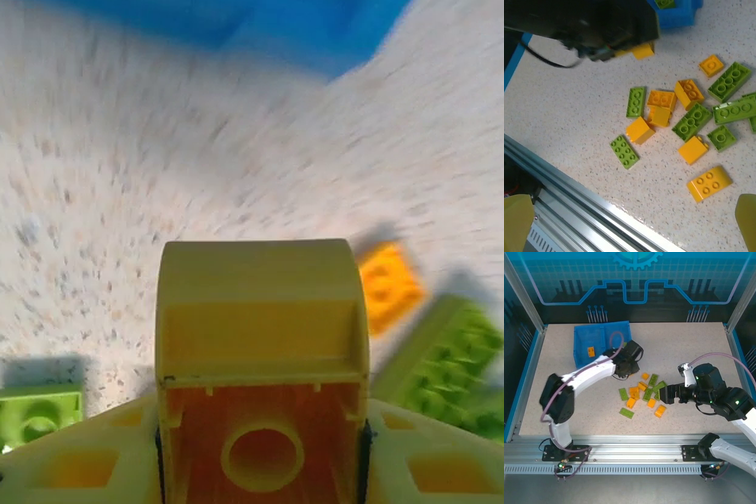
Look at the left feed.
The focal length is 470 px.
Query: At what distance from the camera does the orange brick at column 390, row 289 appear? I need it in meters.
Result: About 0.207 meters
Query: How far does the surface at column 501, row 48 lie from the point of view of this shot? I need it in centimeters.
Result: About 22.1 centimeters
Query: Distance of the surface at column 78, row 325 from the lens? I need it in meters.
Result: About 0.185 meters
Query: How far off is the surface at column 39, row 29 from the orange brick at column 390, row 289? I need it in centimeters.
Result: About 17.2 centimeters
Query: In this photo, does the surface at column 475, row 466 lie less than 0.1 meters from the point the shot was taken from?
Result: Yep
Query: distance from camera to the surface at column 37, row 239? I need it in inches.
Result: About 7.0 inches
